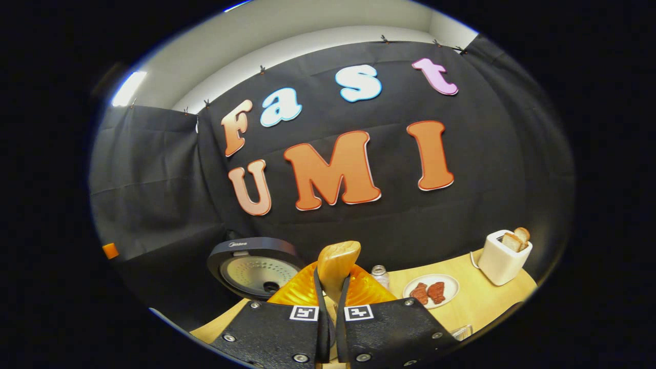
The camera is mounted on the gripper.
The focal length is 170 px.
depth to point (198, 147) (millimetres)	842
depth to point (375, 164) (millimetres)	601
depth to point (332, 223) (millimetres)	685
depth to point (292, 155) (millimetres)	681
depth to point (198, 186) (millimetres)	797
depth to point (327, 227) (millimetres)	695
